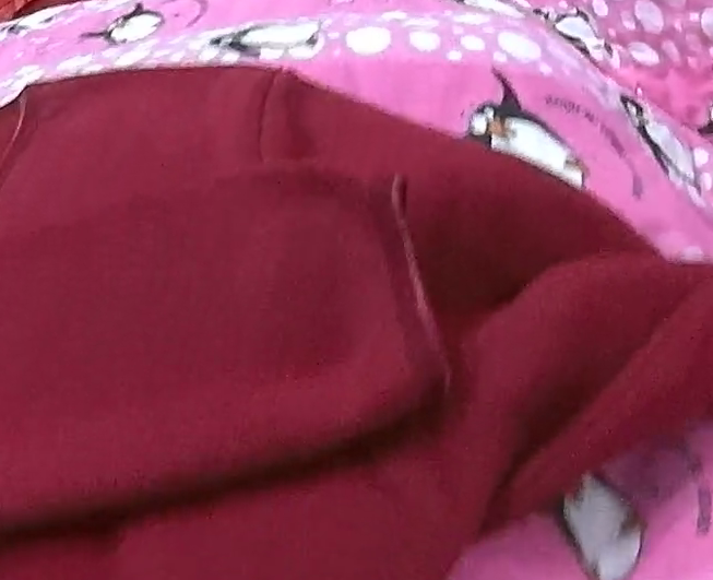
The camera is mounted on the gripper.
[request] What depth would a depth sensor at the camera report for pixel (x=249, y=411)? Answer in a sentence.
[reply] The distance from the camera to pixel (x=249, y=411) comes out to 162 millimetres.
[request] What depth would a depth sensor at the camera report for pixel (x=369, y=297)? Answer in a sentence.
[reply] The distance from the camera to pixel (x=369, y=297) comes out to 176 millimetres.
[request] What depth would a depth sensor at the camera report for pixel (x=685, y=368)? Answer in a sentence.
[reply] The distance from the camera to pixel (x=685, y=368) comes out to 166 millimetres.
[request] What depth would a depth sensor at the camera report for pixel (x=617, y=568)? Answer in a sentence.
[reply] The distance from the camera to pixel (x=617, y=568) comes out to 175 millimetres.
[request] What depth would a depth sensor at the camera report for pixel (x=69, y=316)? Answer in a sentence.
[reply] The distance from the camera to pixel (x=69, y=316) comes out to 187 millimetres.
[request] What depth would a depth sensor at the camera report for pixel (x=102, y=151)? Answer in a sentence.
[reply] The distance from the camera to pixel (x=102, y=151) comes out to 232 millimetres.
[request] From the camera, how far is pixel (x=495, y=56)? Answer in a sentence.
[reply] Pixel (x=495, y=56) has a depth from the camera of 261 millimetres.
